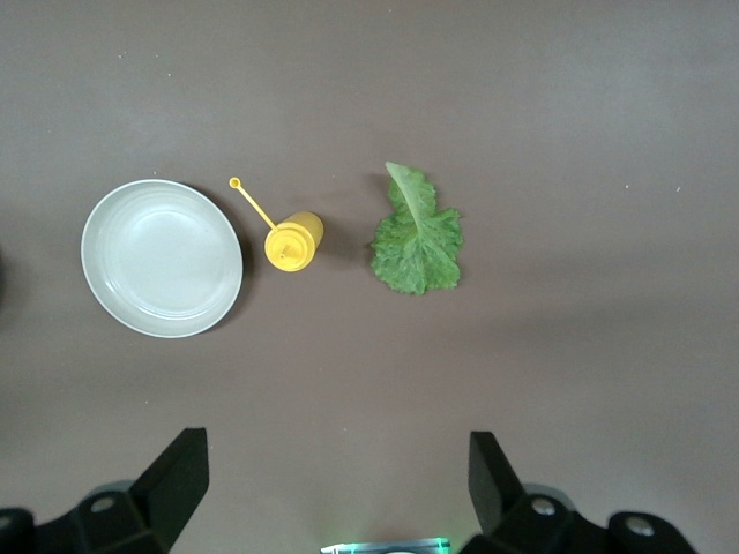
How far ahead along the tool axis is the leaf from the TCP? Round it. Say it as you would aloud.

fifteen inches

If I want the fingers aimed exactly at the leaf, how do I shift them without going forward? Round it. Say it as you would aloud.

three inches to the right; two inches up

